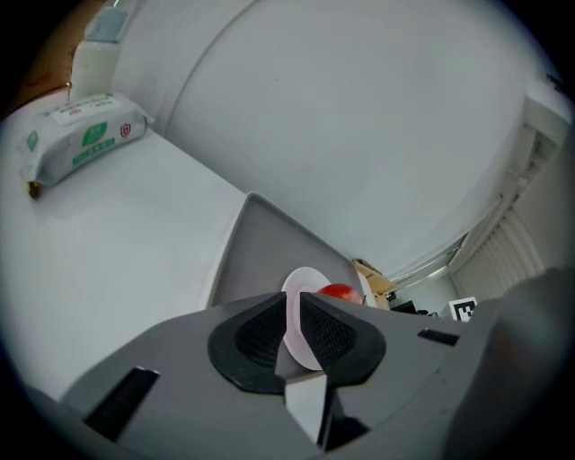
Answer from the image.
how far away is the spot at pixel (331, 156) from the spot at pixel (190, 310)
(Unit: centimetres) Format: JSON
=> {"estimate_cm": 41.6}
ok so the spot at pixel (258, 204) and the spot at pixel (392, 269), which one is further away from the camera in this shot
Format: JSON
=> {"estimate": "spot at pixel (392, 269)"}
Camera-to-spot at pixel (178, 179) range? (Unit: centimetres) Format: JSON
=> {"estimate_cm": 16.6}
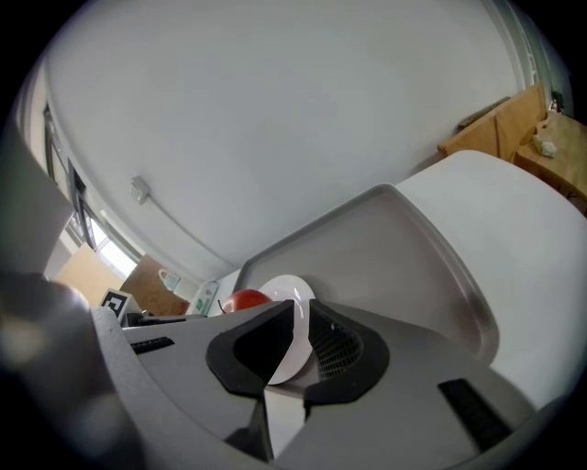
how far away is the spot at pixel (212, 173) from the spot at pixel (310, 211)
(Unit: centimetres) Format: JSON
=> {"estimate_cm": 32.0}
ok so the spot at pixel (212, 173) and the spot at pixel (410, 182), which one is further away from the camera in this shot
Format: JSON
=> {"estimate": "spot at pixel (212, 173)"}
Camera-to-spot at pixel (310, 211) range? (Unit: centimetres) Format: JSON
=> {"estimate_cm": 43.3}
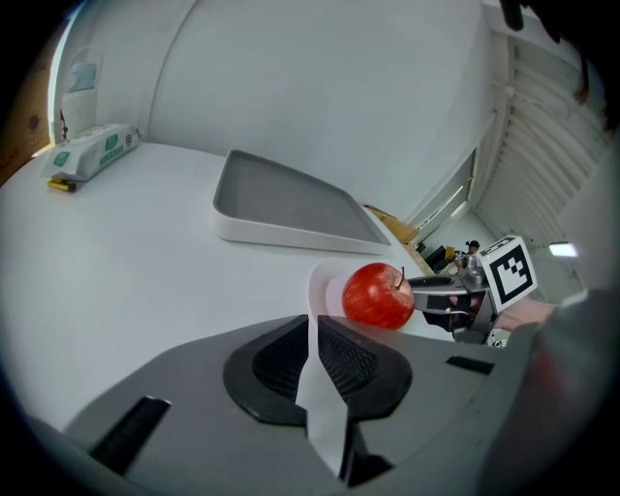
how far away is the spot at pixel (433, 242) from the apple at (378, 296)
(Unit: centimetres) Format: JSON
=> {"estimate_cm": 510.1}
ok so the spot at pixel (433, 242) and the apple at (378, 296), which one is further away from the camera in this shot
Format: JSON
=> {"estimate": "spot at pixel (433, 242)"}
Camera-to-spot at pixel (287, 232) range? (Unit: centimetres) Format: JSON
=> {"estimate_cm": 18.7}
